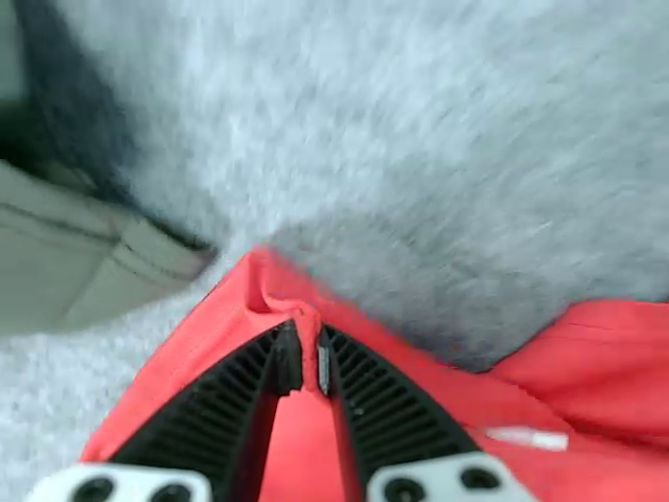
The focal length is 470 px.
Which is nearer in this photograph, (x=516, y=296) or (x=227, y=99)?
(x=227, y=99)

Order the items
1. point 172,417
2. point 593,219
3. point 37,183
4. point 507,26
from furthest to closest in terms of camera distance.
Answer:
point 593,219, point 507,26, point 37,183, point 172,417

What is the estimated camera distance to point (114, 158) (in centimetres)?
16.5

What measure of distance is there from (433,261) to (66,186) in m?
0.13

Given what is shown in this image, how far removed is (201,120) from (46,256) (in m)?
0.06

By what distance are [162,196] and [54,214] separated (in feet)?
0.14

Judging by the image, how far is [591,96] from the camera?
155mm

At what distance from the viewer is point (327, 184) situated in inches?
6.62

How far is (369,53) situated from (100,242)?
0.337 ft

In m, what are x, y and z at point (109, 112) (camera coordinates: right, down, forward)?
(-0.071, -0.045, 0.158)

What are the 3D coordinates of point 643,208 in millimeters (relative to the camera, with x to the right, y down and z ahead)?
(115, -14, 172)

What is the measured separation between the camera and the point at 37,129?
0.16m

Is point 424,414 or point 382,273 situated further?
point 382,273

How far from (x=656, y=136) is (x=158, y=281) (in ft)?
0.58

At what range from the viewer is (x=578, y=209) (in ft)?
0.56

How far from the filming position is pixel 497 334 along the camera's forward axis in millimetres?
194

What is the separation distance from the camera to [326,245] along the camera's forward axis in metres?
0.18

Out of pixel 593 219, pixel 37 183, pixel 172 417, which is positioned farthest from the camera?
pixel 593 219

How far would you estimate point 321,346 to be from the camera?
122mm

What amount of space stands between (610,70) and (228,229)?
138mm

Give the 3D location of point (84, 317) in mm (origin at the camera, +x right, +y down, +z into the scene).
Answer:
(-83, 24, 166)

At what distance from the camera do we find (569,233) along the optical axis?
0.576ft
